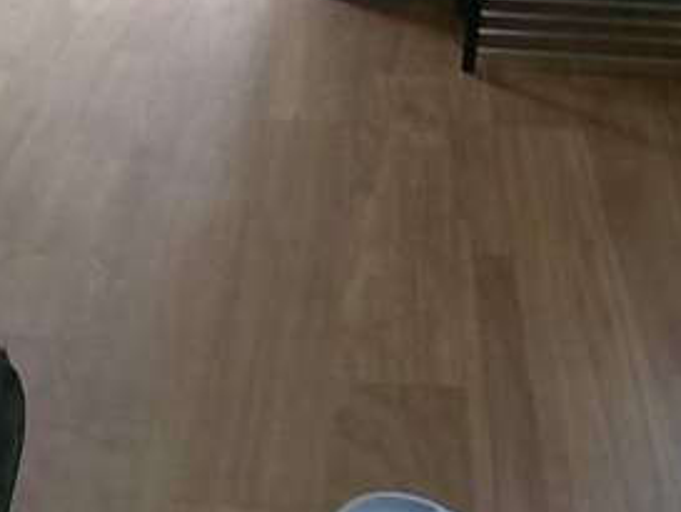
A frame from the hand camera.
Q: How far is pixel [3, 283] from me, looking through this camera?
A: 35.4 inches
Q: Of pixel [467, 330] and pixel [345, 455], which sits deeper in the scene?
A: pixel [467, 330]
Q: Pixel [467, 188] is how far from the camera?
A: 41.1 inches
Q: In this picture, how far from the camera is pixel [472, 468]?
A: 29.4 inches
